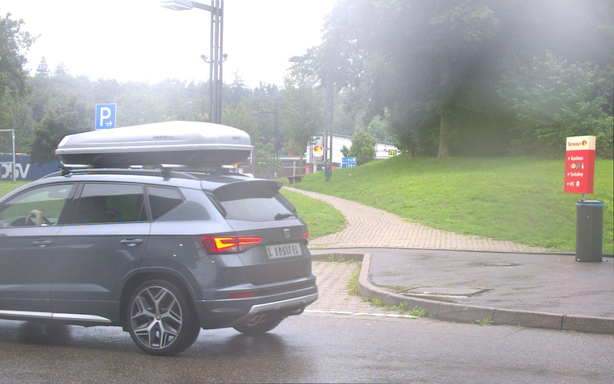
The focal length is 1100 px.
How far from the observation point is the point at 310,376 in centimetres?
848

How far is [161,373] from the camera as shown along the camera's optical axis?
8555 millimetres

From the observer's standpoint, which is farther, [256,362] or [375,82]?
[375,82]

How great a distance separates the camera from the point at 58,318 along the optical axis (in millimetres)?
9719

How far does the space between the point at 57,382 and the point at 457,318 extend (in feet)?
16.1

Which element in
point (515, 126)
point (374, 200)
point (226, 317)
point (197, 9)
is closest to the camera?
point (226, 317)

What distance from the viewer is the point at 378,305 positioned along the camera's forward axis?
13.0m

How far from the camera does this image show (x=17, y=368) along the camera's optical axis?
28.7ft

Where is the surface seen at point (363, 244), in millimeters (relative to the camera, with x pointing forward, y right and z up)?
(21628, 1153, -1112)

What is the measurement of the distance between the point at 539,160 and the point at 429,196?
1029 centimetres

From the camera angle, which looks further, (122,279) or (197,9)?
(197,9)

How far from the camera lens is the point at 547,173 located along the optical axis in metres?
35.0

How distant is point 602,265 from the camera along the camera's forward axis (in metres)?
17.2

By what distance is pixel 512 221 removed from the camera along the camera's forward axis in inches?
1039

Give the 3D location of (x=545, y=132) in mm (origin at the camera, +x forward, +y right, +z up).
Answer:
(43691, 9569, 2205)

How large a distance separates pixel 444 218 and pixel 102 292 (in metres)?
17.9

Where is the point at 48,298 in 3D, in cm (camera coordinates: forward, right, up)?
(973, -228, -98)

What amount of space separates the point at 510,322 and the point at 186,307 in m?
3.62

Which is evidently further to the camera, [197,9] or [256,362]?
[197,9]

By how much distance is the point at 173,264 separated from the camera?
30.0 ft

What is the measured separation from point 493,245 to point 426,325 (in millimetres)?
9515

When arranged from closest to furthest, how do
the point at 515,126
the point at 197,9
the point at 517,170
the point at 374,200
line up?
the point at 197,9, the point at 374,200, the point at 517,170, the point at 515,126

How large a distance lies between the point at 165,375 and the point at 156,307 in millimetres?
865
